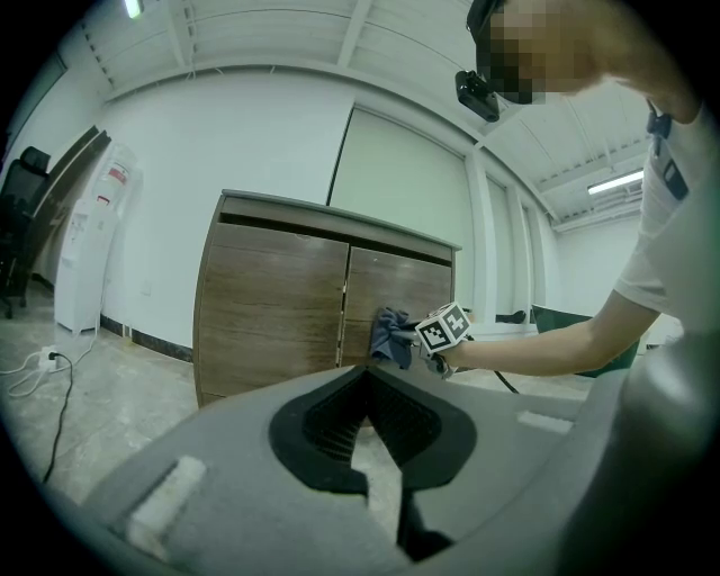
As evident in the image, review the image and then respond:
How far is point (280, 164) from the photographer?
2.935 ft

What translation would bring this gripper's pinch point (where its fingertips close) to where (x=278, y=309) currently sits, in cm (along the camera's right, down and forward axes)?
(-20.9, 1.2, 27.5)

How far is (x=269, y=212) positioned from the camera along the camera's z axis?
38.9cm

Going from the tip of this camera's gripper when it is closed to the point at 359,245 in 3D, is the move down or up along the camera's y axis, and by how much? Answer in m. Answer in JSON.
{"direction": "up", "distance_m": 0.159}

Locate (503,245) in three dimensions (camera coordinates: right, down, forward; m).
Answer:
(1.855, -0.490, 1.800)

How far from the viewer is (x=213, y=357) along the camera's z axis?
0.318 m

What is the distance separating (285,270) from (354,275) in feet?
0.589

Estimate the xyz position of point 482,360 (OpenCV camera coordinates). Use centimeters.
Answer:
(23.5, 15.1, 27.1)

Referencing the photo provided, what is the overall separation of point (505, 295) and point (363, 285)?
2222mm

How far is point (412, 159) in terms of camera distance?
144.7 cm

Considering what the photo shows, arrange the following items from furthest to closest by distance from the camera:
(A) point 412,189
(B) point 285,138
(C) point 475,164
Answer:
(C) point 475,164 → (A) point 412,189 → (B) point 285,138

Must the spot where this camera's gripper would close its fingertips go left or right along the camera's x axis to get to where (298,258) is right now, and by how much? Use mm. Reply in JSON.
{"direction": "left", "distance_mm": 165}

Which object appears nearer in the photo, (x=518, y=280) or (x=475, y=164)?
(x=475, y=164)

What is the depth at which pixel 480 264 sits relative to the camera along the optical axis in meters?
1.482

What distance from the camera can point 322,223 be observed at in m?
0.431

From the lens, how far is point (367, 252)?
0.465 meters

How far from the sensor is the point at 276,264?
15.33 inches

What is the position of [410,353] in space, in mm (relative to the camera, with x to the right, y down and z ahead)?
(132, 191, 428)

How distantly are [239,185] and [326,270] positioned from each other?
0.940m

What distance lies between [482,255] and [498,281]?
559mm

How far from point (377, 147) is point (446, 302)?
1.569 meters

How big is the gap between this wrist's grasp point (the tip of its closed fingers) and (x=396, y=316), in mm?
355

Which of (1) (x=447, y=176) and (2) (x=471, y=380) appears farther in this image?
(1) (x=447, y=176)

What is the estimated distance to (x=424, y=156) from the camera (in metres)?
1.503

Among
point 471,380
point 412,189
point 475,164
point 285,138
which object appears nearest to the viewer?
point 285,138

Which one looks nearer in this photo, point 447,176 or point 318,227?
point 318,227

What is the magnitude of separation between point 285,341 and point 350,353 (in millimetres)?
171
